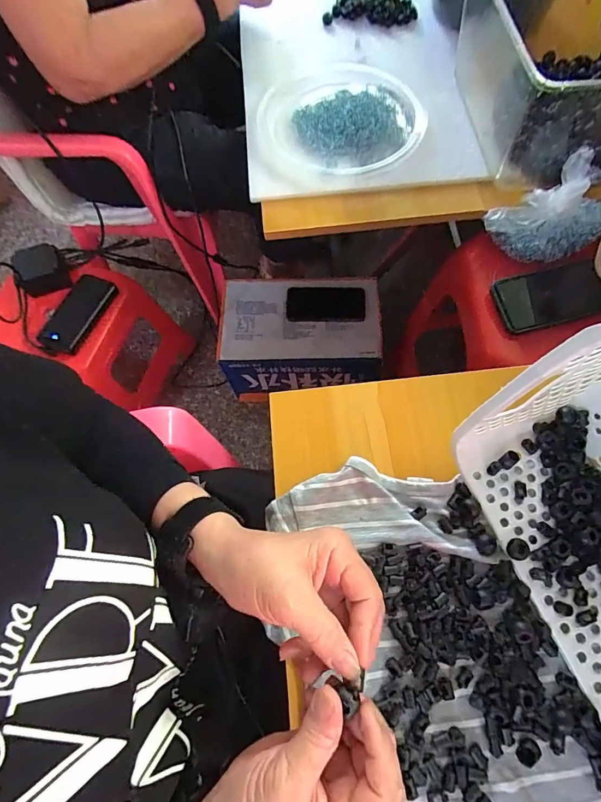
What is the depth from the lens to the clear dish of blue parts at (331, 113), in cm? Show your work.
Edge pixels: (255, 120), (427, 120)
Physical size parallel to the image plane ≈ 24.5 cm
Apparent size = 427 - 255 = 172 px
Focal length ≈ 410 px
Distance from the camera = focal length · physical size / apparent size = 410 · 24.5 / 172 = 58.4 cm
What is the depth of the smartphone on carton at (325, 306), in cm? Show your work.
Edge pixels: (285, 304), (365, 304)
Physical size parallel to the image plane ≈ 17.0 cm
Apparent size = 365 - 285 = 80 px
Distance from the camera = focal length · physical size / apparent size = 410 · 17.0 / 80 = 87.1 cm
